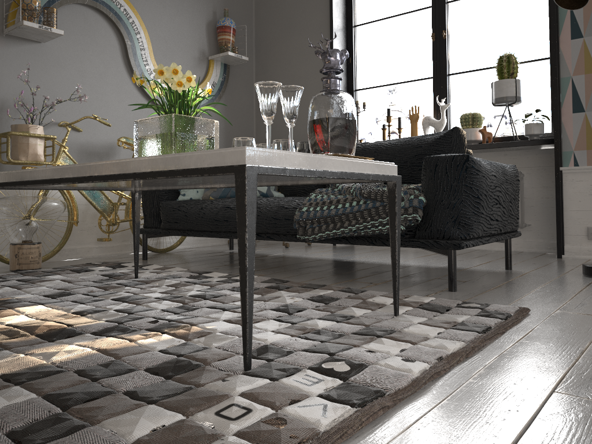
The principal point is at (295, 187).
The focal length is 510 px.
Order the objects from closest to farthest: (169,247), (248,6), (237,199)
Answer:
(237,199), (169,247), (248,6)

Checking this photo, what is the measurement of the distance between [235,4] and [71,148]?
2245 mm

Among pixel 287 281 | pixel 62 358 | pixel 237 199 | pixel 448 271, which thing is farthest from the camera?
pixel 287 281

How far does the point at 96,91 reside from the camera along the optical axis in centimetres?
378

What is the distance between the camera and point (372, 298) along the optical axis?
1.92 metres

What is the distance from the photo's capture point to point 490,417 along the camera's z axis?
2.94 feet

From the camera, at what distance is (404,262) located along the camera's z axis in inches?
125

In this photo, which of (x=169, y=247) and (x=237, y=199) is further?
(x=169, y=247)

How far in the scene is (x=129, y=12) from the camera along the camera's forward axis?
13.1 feet

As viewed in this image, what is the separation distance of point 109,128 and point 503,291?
2977mm

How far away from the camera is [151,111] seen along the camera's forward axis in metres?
4.16

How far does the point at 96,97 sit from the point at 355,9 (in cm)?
242

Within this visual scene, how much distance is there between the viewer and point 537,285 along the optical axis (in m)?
2.27

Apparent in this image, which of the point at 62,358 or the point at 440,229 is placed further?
the point at 440,229

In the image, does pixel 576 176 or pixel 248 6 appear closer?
pixel 576 176

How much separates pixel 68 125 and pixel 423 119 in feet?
8.57

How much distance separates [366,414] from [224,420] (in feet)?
0.80

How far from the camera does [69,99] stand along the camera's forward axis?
3.40 m

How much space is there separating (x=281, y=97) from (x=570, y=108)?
8.54ft

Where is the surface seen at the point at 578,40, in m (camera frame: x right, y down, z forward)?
(1.85, -0.96, 3.35)

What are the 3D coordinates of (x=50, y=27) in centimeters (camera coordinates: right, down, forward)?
(-156, -101, 325)

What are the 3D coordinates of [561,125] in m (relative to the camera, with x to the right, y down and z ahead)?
(1.76, -0.41, 3.39)

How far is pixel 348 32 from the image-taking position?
185 inches
